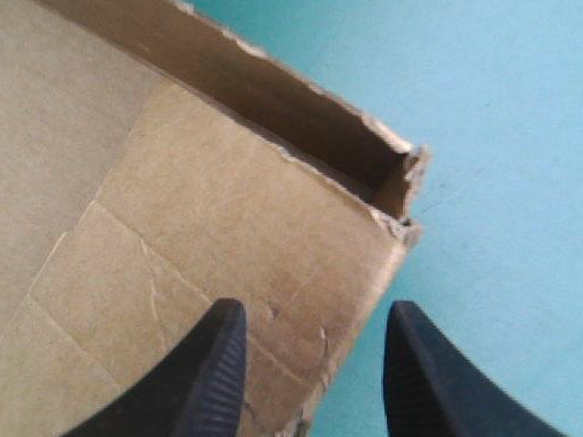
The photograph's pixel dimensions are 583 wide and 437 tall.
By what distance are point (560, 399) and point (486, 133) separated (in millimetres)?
116

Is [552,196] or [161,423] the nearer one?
[161,423]

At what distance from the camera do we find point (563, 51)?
9.24 inches

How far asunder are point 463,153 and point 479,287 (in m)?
0.058

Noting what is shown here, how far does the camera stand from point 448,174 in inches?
9.55

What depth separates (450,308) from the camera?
0.246 metres

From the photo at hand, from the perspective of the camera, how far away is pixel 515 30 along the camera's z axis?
23.6cm

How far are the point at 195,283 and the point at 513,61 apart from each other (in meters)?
0.162

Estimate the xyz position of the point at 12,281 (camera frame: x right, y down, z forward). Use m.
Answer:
(-0.124, 0.028, 0.261)

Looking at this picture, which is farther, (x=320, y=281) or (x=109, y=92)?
(x=109, y=92)

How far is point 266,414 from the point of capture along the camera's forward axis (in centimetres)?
15.9

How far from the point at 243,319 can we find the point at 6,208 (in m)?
0.189

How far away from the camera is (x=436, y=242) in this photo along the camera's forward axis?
24.5cm

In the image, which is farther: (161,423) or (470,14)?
(470,14)

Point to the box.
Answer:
(204, 206)

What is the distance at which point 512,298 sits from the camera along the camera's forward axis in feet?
0.797

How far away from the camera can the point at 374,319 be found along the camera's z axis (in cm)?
24.8

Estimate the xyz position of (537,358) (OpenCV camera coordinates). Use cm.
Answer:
(10.4, 5.9, 24.3)
